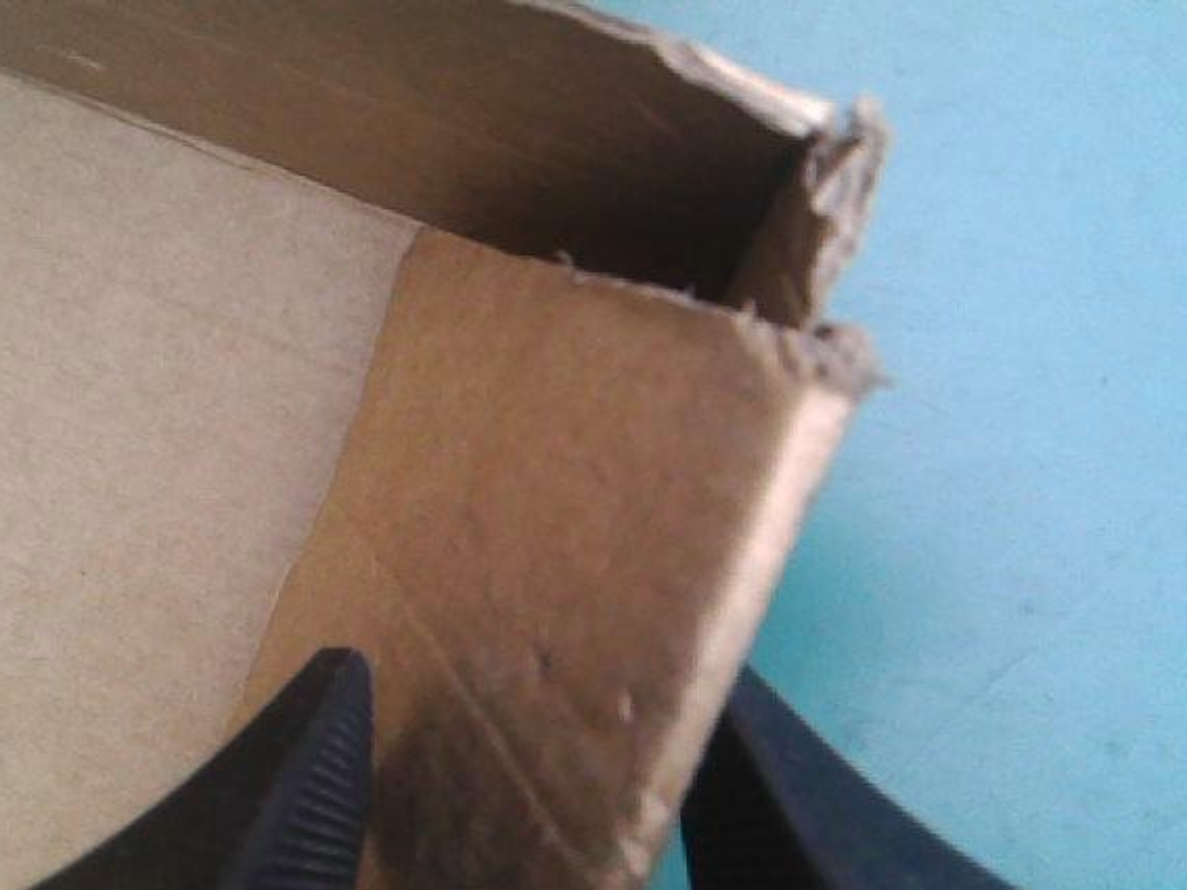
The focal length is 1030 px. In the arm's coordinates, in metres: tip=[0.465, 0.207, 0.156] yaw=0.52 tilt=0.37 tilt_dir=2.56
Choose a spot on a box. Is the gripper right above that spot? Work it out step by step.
Box: at (287, 329)
Spot straight below the gripper: (526, 725)
Gap right in the image ~ -0.054 m
Gap up in the image ~ 0.051 m
Image right, in the arm's axes = (cos(yaw), sin(yaw)) = (cos(0.52), sin(0.52)) = (0.868, 0.497)
Image up, in the arm's axes = (-sin(yaw), cos(yaw)) = (-0.497, 0.868)
Move = gap right * image right + gap up * image up = -0.054 * (0.868, 0.497) + 0.051 * (-0.497, 0.868) = (-0.072, 0.017) m
New position = tip + move = (0.465, 0.207) + (-0.072, 0.017) = (0.393, 0.224) m
Length of the move = sqrt((-0.072)**2 + 0.017**2) = 0.074 m
Lined up (within 0.02 m)? 0.074 >= 0.02, so no
